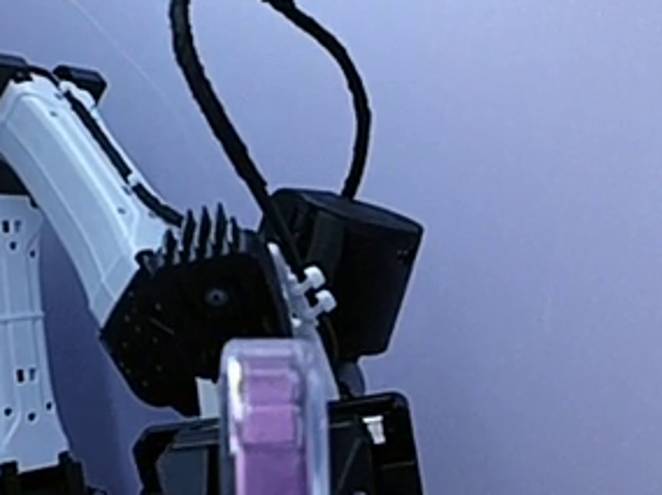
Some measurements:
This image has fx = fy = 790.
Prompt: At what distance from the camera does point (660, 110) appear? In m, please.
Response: Depth: 0.711 m.

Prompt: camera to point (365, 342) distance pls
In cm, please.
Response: The depth is 33.5 cm.

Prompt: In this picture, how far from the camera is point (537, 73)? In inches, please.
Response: Maybe 27.3 in.

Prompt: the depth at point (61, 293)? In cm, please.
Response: Roughly 67.9 cm.

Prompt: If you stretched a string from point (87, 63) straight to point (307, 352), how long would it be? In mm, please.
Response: They're about 638 mm apart.

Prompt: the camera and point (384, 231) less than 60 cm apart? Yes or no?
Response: Yes.

